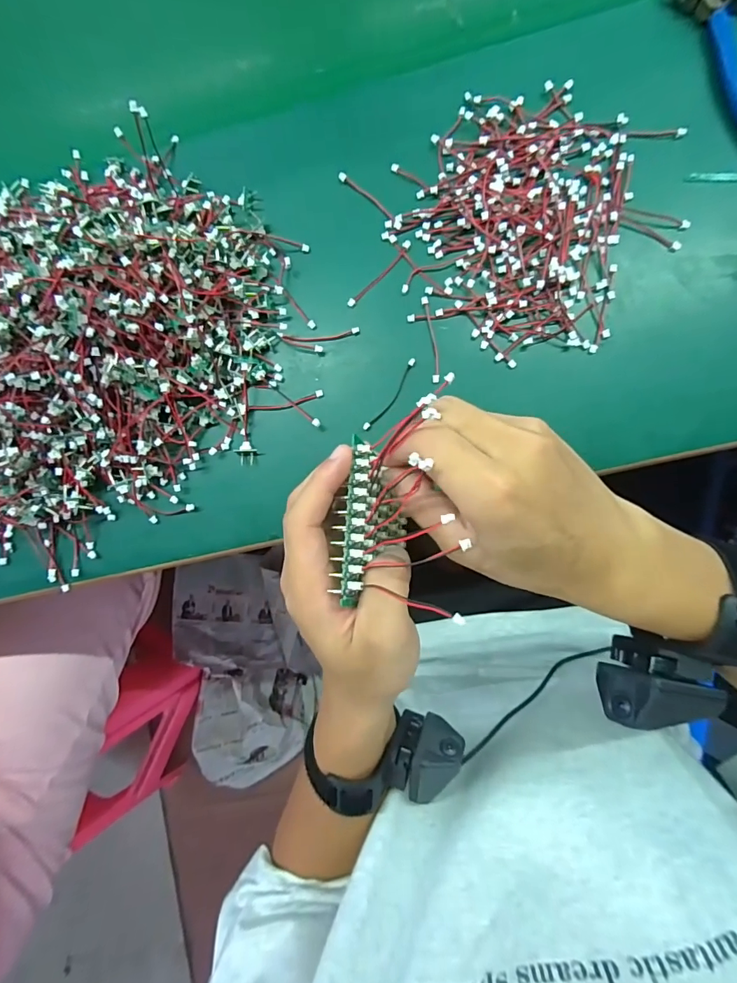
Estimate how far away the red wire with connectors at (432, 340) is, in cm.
30.1
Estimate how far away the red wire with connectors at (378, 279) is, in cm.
30.5
